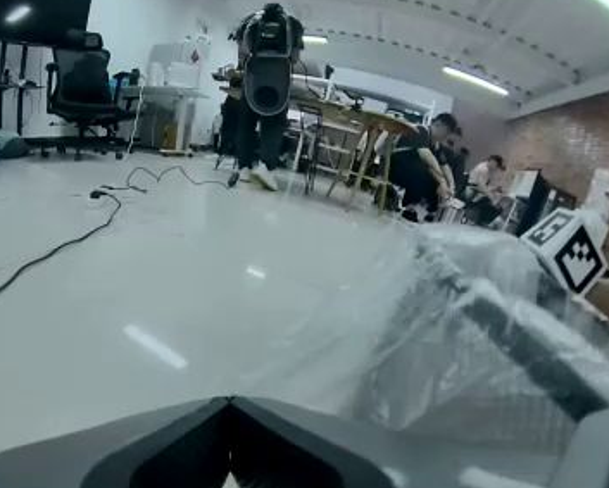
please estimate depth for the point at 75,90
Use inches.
59.0
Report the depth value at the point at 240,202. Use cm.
130.3
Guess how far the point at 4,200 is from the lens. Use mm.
550
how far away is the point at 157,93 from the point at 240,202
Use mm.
2408
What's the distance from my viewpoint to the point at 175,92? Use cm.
236.5
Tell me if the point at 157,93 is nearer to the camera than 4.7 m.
yes
